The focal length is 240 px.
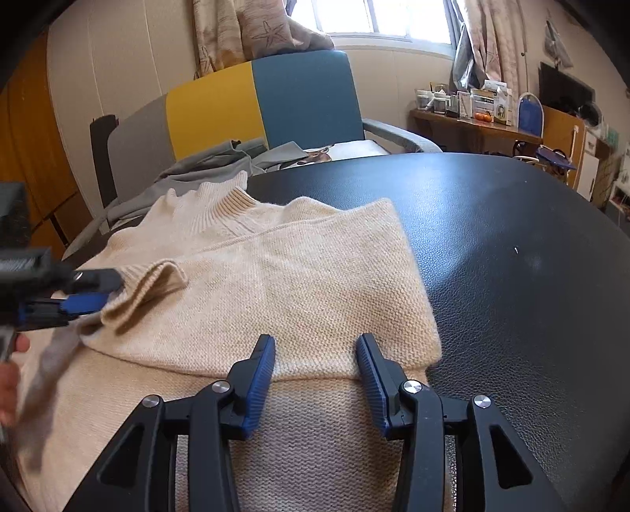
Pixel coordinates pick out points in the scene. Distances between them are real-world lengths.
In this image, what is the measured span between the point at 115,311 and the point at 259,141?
80.5 cm

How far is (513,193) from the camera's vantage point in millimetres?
255

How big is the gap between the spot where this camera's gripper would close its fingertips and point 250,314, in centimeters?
4.8

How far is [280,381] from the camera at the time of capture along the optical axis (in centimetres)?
11.5

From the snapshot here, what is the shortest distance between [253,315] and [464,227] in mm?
214

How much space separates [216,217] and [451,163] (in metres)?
0.395

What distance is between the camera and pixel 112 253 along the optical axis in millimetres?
275

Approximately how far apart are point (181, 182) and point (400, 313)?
816 mm

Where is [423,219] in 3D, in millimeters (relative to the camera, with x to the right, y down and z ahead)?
(112, -58, 229)

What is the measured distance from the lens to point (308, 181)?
13.73 inches

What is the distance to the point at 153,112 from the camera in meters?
0.676

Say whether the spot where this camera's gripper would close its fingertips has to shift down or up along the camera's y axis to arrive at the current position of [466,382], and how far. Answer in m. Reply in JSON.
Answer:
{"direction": "down", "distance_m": 0.023}

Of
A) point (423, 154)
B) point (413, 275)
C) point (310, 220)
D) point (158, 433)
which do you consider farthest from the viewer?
point (423, 154)

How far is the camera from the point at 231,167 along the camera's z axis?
72.8 centimetres

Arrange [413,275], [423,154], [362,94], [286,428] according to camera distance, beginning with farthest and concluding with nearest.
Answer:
[362,94] → [423,154] → [413,275] → [286,428]

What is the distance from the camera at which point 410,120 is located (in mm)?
1056

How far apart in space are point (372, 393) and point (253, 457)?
6.3cm

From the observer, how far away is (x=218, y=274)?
0.186 meters

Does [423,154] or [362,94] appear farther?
[362,94]

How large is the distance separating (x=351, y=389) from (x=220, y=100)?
1010 millimetres

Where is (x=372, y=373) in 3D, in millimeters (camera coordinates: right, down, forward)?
(23, 39, 91)

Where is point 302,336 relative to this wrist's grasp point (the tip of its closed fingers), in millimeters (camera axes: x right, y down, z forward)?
(-8, -3, 2)

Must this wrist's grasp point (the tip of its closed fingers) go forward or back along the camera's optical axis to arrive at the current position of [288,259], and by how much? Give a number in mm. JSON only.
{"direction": "forward", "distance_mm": 56}

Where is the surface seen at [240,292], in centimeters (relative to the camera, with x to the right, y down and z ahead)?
(-5.2, 1.1, 16.6)

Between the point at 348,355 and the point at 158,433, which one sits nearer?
the point at 158,433

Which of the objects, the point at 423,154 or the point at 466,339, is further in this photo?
the point at 423,154

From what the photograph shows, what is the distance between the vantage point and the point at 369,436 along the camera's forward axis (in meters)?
0.088
